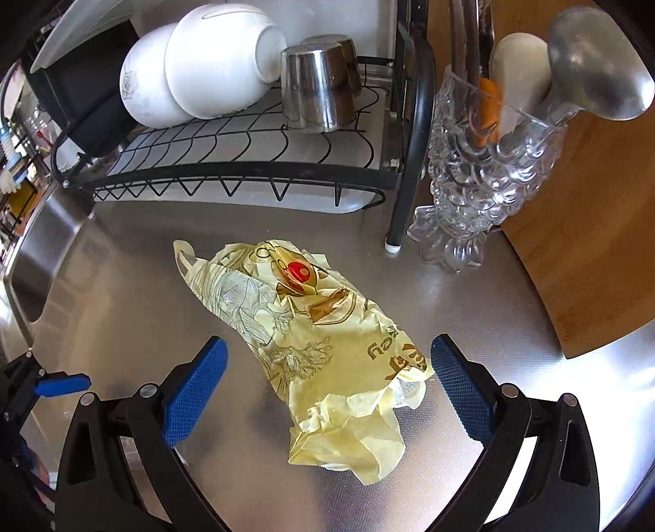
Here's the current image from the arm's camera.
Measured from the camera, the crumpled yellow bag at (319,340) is ten centimetres away.
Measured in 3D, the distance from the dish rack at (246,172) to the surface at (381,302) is twelve centimetres.
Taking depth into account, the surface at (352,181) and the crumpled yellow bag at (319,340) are eight centimetres apart.
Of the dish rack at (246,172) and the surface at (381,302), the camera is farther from the surface at (381,302).
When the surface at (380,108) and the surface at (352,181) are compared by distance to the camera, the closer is the surface at (352,181).
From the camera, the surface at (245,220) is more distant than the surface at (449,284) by four centimetres.
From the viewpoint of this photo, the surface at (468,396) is seven centimetres away.
